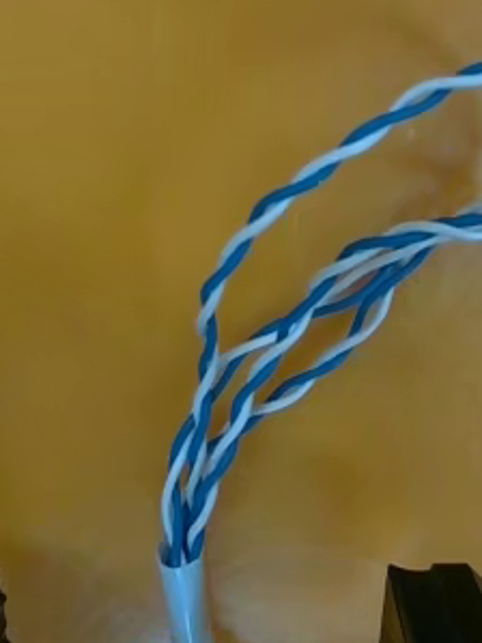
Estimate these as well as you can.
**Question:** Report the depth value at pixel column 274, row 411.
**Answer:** About 11.7 cm.

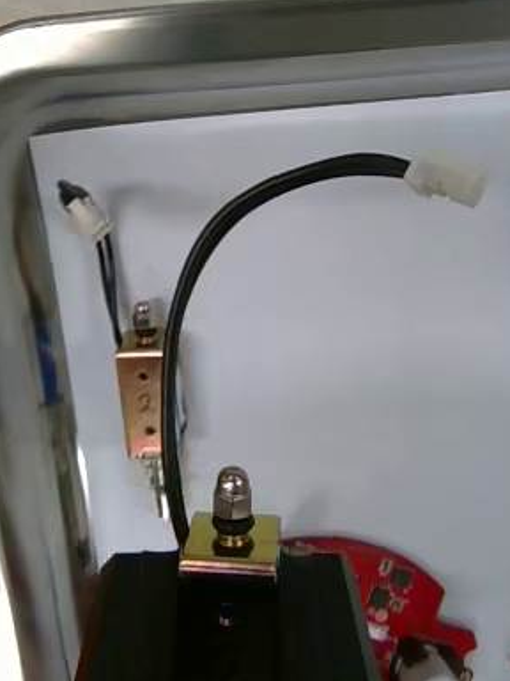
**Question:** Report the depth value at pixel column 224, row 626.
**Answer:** About 10.0 cm.

